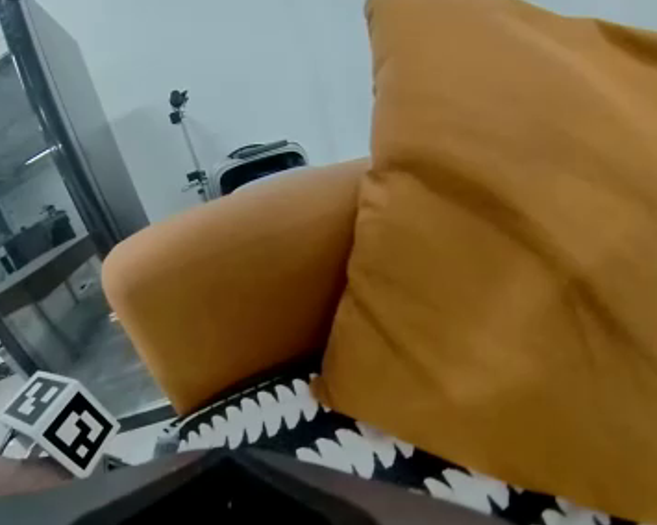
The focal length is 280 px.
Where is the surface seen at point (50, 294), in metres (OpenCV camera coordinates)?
(-0.555, 0.043, 0.384)

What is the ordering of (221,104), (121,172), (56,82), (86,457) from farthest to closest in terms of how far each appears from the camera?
1. (221,104)
2. (121,172)
3. (56,82)
4. (86,457)

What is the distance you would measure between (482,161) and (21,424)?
363 mm

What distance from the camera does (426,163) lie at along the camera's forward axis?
16.7 centimetres

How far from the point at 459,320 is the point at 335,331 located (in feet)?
0.30

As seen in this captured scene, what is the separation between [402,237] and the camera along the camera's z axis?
0.575 ft

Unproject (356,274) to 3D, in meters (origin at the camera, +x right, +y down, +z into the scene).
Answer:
(0.020, 0.008, 0.204)

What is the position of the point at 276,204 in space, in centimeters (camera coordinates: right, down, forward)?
(-4.0, -4.8, 22.5)

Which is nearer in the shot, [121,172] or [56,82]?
[56,82]

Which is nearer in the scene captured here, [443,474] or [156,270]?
[443,474]

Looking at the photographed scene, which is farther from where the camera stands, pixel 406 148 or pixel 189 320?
pixel 189 320

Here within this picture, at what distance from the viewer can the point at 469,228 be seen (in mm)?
152

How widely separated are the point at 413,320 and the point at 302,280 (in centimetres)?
10.1

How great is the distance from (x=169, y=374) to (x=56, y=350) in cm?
51.2

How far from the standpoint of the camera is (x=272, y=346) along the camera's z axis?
0.803 ft

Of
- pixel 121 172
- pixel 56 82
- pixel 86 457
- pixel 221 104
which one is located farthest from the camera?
pixel 221 104

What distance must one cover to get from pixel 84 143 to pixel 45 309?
36.2 cm

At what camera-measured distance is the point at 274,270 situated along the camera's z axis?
8.72 inches

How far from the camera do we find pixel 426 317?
0.524 feet

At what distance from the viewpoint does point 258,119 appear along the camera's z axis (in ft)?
3.15

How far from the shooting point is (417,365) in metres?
0.16

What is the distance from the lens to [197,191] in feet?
2.81

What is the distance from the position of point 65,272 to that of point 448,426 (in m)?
0.63
